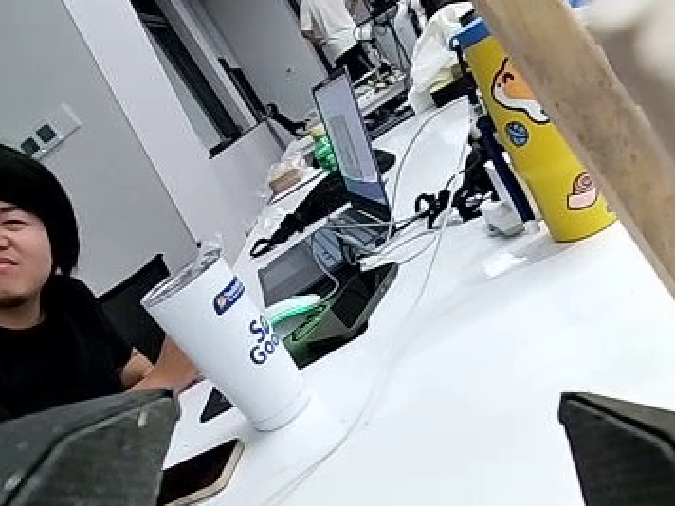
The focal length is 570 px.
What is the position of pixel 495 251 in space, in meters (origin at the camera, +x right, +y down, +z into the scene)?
(0.154, -0.001, 0.562)

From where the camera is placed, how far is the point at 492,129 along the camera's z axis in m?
0.551

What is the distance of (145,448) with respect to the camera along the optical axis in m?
0.082

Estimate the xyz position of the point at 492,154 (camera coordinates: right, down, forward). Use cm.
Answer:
(14.9, -9.2, 57.6)

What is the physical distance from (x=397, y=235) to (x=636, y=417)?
71.0 cm

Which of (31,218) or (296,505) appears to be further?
(31,218)

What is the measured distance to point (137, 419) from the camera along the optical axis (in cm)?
8.1

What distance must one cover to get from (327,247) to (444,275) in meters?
0.308

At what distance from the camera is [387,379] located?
45.6 centimetres

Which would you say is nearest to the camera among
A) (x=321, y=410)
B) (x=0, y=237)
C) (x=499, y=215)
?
(x=321, y=410)

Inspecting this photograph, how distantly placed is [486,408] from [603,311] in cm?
10.5

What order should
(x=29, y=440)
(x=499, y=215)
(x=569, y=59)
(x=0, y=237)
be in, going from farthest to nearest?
(x=0, y=237) → (x=499, y=215) → (x=569, y=59) → (x=29, y=440)

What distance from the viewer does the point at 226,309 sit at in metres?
0.484

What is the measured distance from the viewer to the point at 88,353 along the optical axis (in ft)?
3.067

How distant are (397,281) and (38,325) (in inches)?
23.81

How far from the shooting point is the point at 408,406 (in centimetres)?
40.5

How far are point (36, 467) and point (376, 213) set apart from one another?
2.805ft

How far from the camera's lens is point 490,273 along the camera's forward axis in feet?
1.718

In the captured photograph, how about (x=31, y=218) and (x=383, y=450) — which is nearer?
(x=383, y=450)

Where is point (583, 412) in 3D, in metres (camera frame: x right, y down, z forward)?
(0.038, 0.024, 0.084)

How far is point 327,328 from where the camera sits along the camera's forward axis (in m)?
0.608

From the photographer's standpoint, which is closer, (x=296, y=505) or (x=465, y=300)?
(x=296, y=505)

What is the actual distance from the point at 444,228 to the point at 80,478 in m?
0.661
